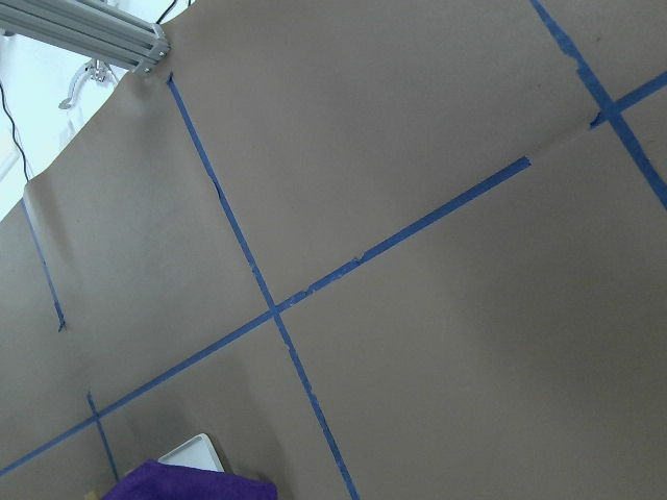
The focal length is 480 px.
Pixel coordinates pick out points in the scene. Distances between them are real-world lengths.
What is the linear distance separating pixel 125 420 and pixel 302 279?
0.392 m

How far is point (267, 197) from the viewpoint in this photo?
0.571m

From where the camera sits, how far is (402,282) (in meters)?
0.488

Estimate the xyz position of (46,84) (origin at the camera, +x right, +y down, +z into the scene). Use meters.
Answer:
(-0.573, -0.326, 0.955)

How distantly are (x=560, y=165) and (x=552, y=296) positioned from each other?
11.3 cm

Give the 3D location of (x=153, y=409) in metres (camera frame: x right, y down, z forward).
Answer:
(-0.258, 0.230, 0.687)

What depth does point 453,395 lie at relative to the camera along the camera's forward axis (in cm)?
46.6

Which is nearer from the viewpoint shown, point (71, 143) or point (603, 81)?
point (603, 81)

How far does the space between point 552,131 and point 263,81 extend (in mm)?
326

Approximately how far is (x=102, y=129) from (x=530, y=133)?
0.602 meters

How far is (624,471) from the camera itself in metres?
0.396

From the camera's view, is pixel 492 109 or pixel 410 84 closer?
pixel 492 109

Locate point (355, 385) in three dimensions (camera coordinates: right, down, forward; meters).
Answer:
(0.023, 0.149, 0.520)

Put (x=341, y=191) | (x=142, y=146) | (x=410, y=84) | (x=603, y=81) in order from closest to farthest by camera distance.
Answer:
(x=603, y=81) < (x=410, y=84) < (x=341, y=191) < (x=142, y=146)

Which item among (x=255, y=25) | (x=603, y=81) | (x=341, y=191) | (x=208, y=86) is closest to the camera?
(x=603, y=81)

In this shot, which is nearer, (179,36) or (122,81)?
(179,36)

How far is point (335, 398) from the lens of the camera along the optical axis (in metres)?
0.534

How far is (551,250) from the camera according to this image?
1.369 feet

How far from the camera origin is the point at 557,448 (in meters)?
0.422

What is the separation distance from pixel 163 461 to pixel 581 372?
1.832ft

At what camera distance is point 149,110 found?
2.185 feet

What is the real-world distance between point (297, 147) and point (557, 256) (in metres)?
0.294

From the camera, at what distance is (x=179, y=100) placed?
636 millimetres
